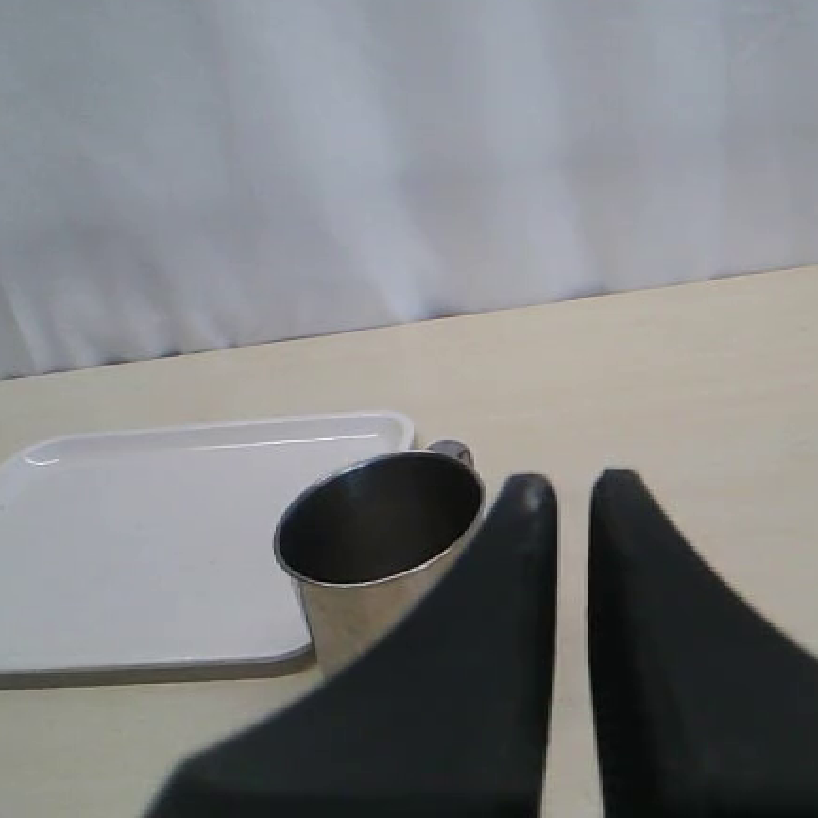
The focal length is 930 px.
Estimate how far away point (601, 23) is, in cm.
63.3
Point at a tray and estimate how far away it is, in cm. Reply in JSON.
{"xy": [108, 558], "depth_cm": 50.2}
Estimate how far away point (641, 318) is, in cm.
68.0
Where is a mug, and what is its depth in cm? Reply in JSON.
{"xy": [367, 539], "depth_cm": 40.8}
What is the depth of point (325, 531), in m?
0.390
